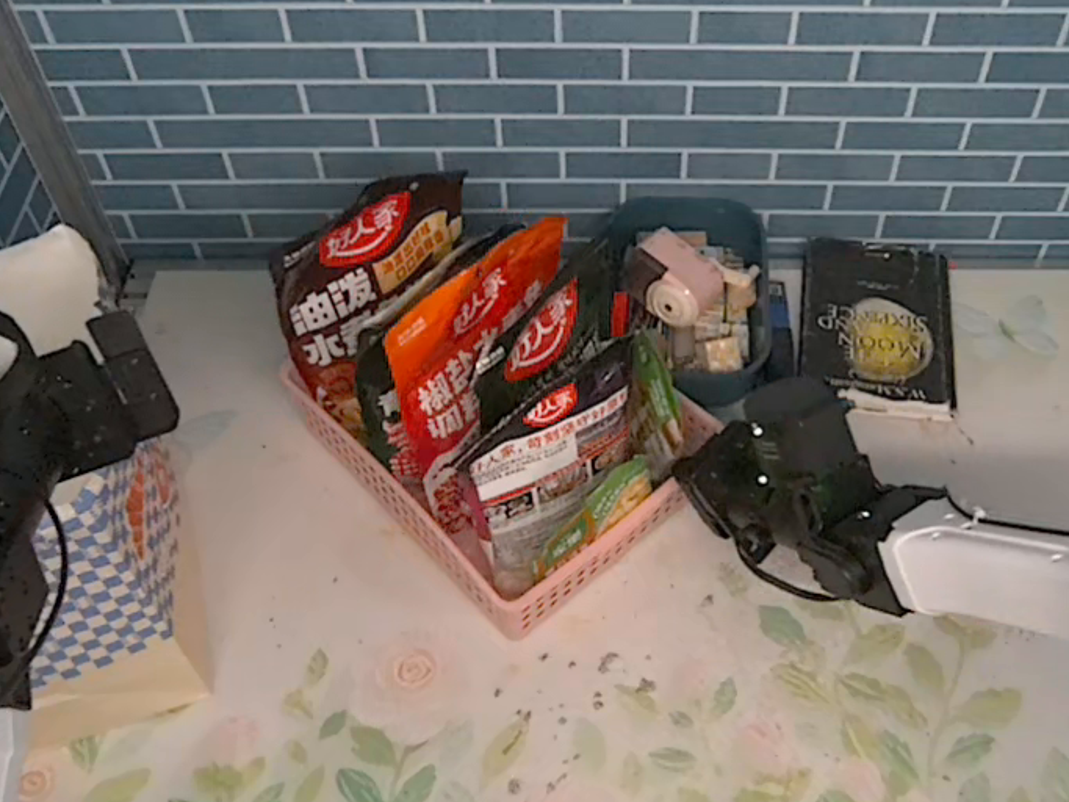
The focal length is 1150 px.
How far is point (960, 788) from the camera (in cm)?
88.6
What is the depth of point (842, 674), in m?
0.943
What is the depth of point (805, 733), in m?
0.914
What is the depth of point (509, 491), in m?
0.884
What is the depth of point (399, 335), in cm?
83.0
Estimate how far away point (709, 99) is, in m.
1.117
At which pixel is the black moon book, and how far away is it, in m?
(875, 317), 1.171 m
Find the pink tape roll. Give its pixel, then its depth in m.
(689, 287), 1.113 m
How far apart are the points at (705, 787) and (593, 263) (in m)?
0.411
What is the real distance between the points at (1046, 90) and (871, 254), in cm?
23.7
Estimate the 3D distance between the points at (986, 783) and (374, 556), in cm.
53.6
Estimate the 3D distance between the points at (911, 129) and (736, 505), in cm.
48.4
